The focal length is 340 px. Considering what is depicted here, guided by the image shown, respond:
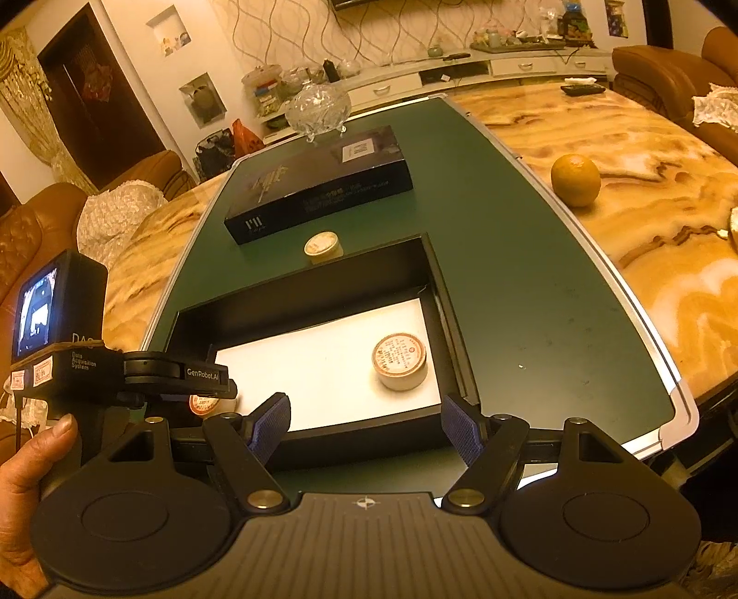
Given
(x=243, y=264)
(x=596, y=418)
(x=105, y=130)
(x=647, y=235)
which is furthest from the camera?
(x=105, y=130)

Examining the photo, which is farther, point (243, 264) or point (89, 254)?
point (89, 254)

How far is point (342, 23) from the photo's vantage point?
159.1 centimetres

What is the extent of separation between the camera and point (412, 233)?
38.9 centimetres

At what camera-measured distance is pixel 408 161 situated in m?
0.51

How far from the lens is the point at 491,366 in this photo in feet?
0.84

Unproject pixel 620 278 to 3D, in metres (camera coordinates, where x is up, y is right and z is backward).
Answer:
(0.036, 0.238, -0.256)

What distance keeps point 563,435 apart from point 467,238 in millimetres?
306

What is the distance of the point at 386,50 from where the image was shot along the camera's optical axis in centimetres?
175.5

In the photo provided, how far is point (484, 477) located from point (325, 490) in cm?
19.7

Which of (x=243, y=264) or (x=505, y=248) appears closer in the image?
(x=505, y=248)

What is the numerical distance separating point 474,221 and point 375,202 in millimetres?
150

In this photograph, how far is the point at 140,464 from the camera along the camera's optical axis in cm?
5.9

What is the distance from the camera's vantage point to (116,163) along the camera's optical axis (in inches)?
83.37

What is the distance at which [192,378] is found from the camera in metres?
0.19

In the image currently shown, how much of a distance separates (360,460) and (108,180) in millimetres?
3112

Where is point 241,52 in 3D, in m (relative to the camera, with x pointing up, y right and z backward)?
(1.732, -0.815, -1.648)

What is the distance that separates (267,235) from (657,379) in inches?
19.91

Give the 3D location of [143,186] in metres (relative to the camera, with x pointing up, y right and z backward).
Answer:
(0.585, -0.997, -1.234)

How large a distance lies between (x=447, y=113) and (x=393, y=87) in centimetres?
140.1

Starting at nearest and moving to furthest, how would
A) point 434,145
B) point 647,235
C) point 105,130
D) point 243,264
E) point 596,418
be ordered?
point 596,418 → point 647,235 → point 243,264 → point 434,145 → point 105,130

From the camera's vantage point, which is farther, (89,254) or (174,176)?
(174,176)

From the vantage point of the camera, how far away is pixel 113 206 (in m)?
1.21
